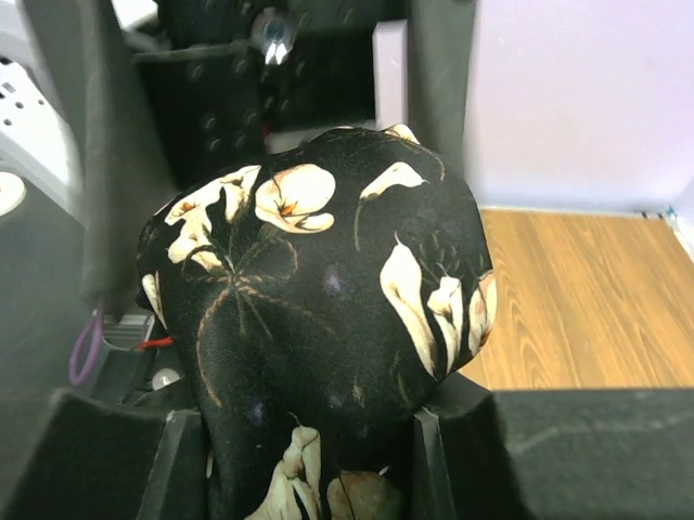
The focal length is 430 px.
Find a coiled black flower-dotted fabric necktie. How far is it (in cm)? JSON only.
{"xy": [319, 286], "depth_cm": 6.6}
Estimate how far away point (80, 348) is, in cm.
49.9
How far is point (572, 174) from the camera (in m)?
0.720
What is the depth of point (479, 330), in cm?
7.8
